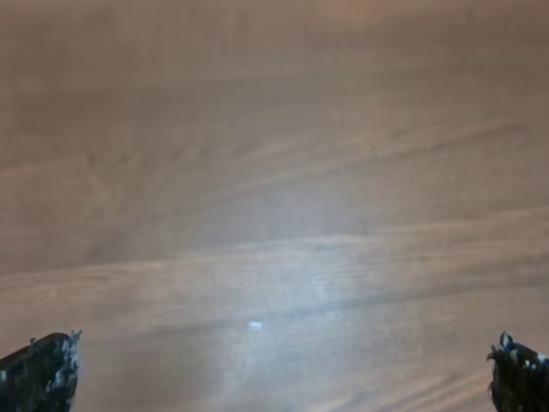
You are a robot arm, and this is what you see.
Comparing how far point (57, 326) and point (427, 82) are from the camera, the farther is point (427, 82).
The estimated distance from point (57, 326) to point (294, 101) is 13.9in.
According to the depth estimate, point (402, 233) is 19.0in from the camera.
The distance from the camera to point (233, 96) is 20.5in.
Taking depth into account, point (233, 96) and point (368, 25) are 8.7in apart.
